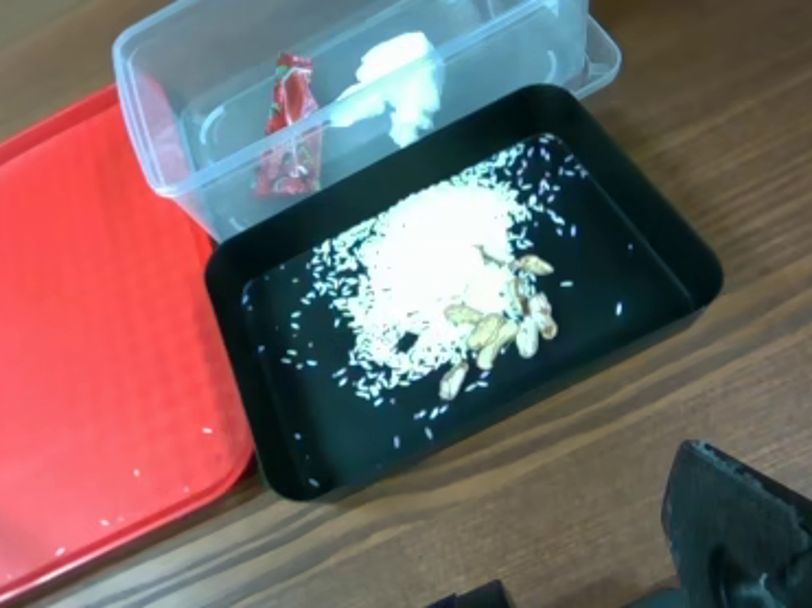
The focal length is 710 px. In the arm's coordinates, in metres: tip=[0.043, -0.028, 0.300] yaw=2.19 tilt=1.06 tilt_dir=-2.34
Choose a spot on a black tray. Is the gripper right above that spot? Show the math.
Black tray: at (629, 256)
Where the gripper would land: below the image
Offset right in the image ~ 0.091 m
Offset up in the image ~ 0.193 m
Image right, in the arm's axes = (cos(yaw), sin(yaw)) = (cos(2.19), sin(2.19)) = (-0.580, 0.814)
Image up, in the arm's axes = (-sin(yaw), cos(yaw)) = (-0.814, -0.580)
Move = offset right * image right + offset up * image up = 0.091 * (-0.580, 0.814) + 0.193 * (-0.814, -0.580) = (-0.210, -0.038) m
New position = tip + move = (0.043, -0.028) + (-0.210, -0.038) = (-0.167, -0.066) m
Distance to move = sqrt((-0.210)**2 + (-0.038)**2) = 0.213 m
Lined up (within 0.02 m)? 0.213 >= 0.02, so no
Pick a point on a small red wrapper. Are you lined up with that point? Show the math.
Small red wrapper: at (290, 167)
Where the gripper would land: below the image
Offset right in the image ~ -0.104 m
Offset up in the image ~ 0.257 m
Image right, in the arm's axes = (cos(yaw), sin(yaw)) = (cos(2.19), sin(2.19)) = (-0.580, 0.814)
Image up, in the arm's axes = (-sin(yaw), cos(yaw)) = (-0.814, -0.580)
Move = offset right * image right + offset up * image up = -0.104 * (-0.580, 0.814) + 0.257 * (-0.814, -0.580) = (-0.149, -0.234) m
New position = tip + move = (0.043, -0.028) + (-0.149, -0.234) = (-0.106, -0.262) m
Distance to move = sqrt((-0.149)**2 + (-0.234)**2) = 0.277 m
Lined up (within 0.02 m)? 0.277 >= 0.02, so no
